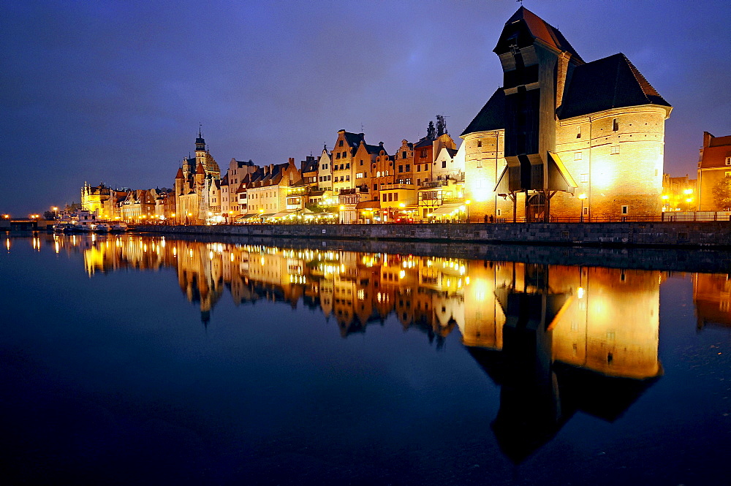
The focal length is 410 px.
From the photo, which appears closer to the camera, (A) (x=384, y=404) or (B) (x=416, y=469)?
(B) (x=416, y=469)

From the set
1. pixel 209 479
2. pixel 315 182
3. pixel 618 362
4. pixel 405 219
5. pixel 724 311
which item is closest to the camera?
pixel 209 479

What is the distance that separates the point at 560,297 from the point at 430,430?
990 cm

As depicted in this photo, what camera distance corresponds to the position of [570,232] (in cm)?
3142

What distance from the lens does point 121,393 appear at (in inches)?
242

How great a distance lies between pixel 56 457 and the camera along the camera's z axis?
4.41 metres

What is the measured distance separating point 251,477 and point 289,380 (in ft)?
8.47

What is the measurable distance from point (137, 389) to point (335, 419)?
3.31m

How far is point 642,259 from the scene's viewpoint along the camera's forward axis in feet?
78.4

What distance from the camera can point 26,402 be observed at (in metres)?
5.86

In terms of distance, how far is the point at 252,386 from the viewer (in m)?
6.36

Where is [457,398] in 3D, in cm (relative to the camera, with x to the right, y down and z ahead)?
(132, 222, 583)

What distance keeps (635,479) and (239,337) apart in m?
7.79

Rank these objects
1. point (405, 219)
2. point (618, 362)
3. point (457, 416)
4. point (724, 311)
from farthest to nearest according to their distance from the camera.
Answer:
point (405, 219) → point (724, 311) → point (618, 362) → point (457, 416)

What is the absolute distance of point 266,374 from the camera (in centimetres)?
697

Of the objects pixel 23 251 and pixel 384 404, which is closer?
pixel 384 404

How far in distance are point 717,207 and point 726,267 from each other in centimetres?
3464

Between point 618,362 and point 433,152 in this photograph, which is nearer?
point 618,362

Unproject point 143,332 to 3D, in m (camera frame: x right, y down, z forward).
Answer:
(-5.46, 2.19, 10.05)

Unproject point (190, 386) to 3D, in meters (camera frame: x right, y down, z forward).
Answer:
(-2.75, 2.25, 6.43)

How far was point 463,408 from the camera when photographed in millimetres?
5496

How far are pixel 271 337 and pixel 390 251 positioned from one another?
2479 centimetres

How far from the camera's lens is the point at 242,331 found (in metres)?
9.97
